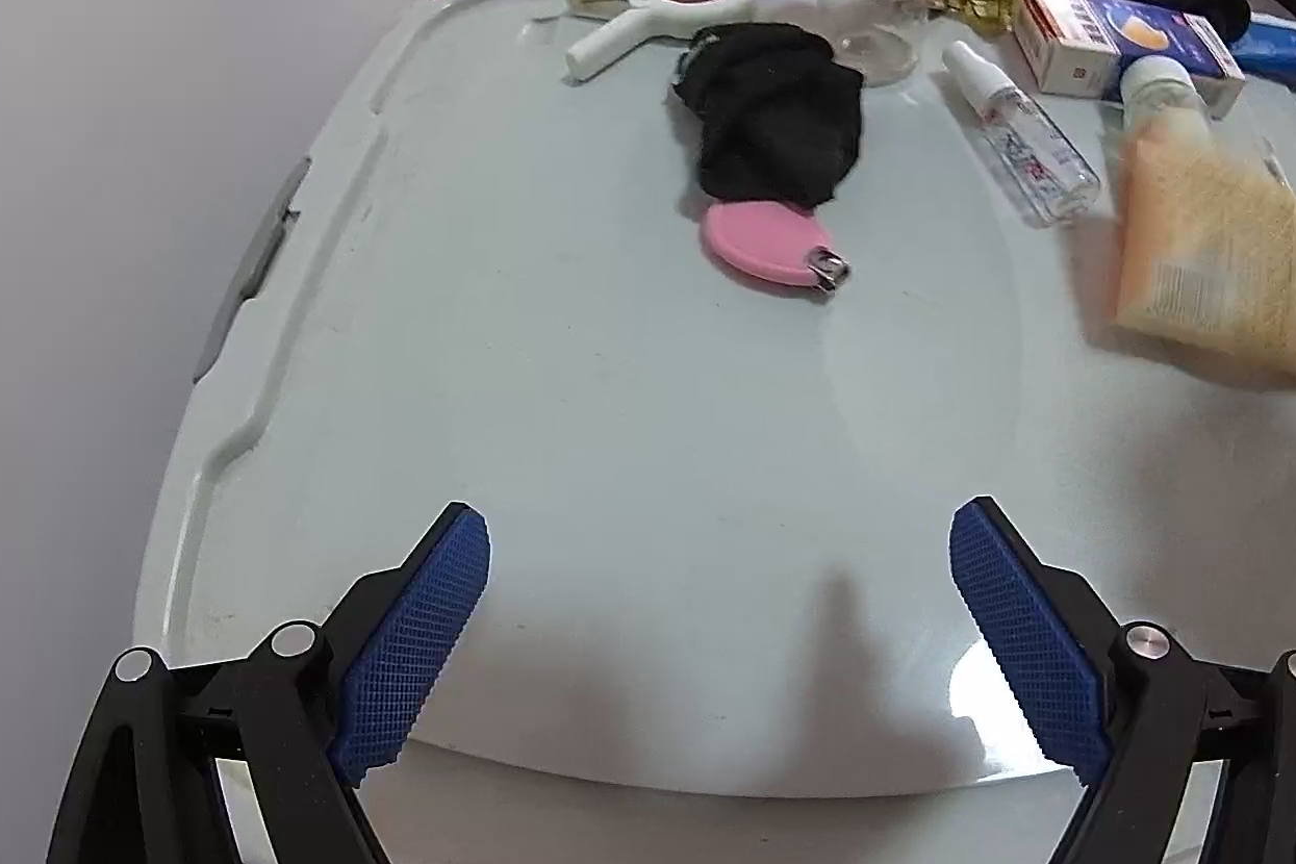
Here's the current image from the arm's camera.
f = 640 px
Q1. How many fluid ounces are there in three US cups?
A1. Three US cups hold 24 US fluid ounces.

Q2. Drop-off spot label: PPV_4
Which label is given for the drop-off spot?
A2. The drop-off spot is labelled PPV_4.

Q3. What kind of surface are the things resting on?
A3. They are resting on a smooth, pale grey or white surface with a raised rim.

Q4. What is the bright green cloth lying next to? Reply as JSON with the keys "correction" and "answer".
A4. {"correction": "The cloth is black, not bright green.", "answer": "It is lying next to a pink object with a small metal end."}

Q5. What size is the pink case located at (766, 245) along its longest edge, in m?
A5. 0.049 m.

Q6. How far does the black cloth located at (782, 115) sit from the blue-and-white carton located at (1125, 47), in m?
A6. 0.169 m.

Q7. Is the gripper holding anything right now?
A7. No, its jaws are open and there is nothing between them.

